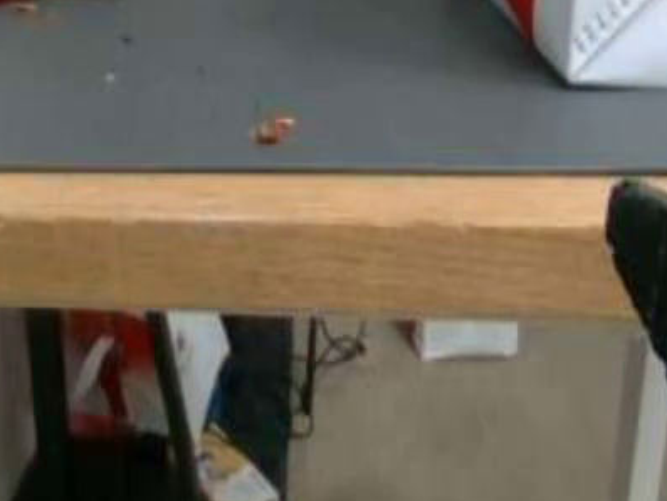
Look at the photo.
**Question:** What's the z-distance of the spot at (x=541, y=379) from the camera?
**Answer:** about 68.6 inches

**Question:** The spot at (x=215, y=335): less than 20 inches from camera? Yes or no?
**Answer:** no

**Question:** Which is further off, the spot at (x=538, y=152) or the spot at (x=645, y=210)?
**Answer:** the spot at (x=538, y=152)

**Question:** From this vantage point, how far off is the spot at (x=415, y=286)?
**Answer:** about 9.5 inches

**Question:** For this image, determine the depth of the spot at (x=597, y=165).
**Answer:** about 10.5 inches

